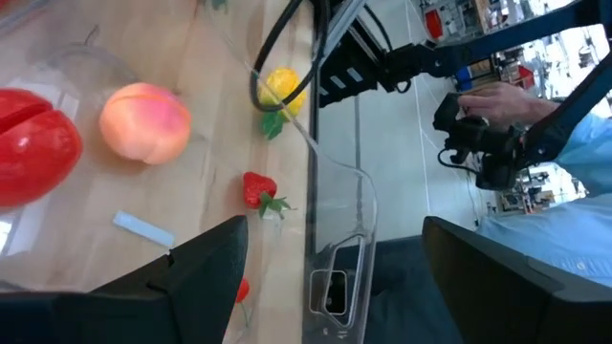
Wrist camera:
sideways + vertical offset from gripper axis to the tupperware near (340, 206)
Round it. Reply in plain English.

The alignment correction needed for the tupperware near (340, 206) in the gripper's frame is 3 centimetres right and 13 centimetres down.

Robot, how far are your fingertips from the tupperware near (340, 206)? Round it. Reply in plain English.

The gap between the jaw tips and the tupperware near (340, 206) is about 33 centimetres.

